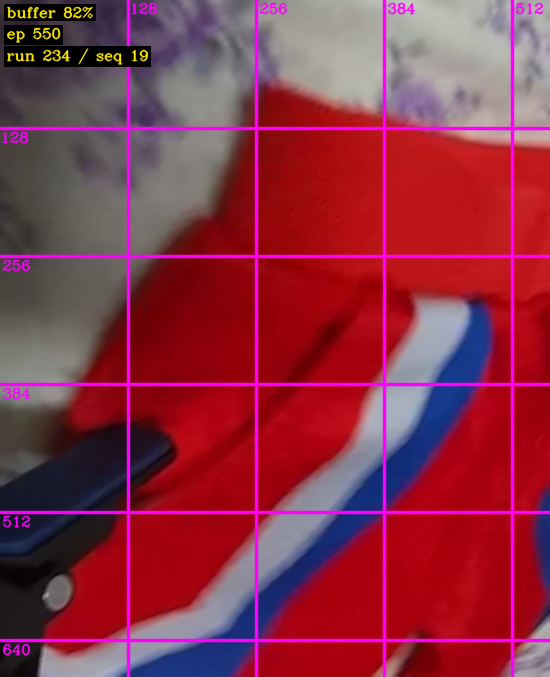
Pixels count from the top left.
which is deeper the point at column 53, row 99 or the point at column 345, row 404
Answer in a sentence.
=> The point at column 345, row 404 is the more distant one.
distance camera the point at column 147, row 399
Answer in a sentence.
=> It's 0.120 meters away.
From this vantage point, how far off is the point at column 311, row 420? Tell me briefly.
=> Maybe 0.131 meters.
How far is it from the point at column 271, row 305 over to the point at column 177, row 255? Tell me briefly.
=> Around 0.024 meters, point to point.
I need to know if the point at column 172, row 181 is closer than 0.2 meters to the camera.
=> yep
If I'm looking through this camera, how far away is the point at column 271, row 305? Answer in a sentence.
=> The depth is 0.120 meters.
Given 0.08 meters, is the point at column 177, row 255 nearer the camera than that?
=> nope
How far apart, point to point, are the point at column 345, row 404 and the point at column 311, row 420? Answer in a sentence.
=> I get 0.010 meters.
